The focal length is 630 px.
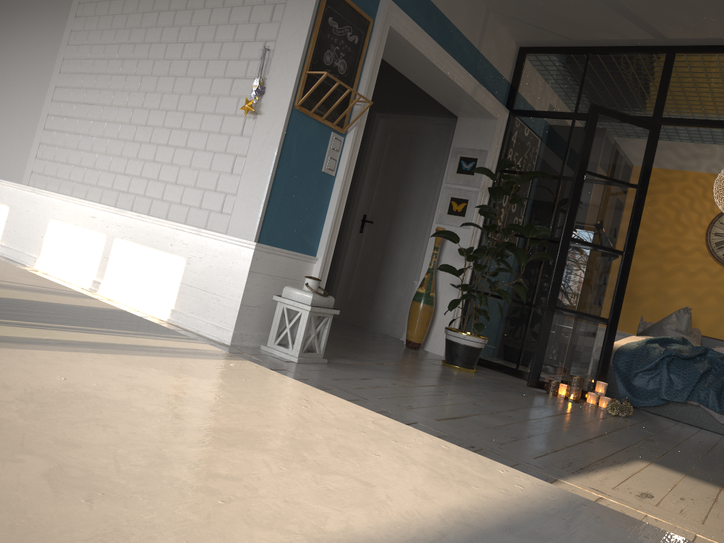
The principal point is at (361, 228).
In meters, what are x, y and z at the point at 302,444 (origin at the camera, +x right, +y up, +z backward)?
(-0.03, -0.11, -0.31)

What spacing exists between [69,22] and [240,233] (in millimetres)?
2897

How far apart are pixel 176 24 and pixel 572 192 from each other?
3224 mm

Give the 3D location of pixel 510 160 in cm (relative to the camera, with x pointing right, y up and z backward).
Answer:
(125, 58, -526)

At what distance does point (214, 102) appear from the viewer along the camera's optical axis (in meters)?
3.95

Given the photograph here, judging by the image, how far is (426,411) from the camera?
9.90ft

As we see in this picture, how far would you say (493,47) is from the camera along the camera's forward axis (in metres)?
5.52

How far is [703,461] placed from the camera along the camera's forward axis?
3.53m

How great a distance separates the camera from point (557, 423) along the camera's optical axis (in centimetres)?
359

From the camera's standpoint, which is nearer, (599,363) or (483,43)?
(599,363)

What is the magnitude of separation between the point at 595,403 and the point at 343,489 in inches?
192

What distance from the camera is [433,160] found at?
6529 mm

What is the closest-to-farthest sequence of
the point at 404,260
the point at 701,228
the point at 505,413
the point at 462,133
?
the point at 505,413, the point at 462,133, the point at 404,260, the point at 701,228

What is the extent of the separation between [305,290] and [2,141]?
355cm

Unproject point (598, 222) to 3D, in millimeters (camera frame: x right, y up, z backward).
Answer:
(1894, 51, -5009)

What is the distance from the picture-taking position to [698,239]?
7.20 m

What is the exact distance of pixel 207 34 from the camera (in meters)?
4.12

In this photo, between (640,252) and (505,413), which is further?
(640,252)

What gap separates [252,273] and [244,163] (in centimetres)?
66

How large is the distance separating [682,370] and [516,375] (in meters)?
1.32

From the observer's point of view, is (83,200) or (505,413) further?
(83,200)

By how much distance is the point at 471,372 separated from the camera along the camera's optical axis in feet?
16.2

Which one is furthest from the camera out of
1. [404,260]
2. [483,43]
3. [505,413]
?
[404,260]
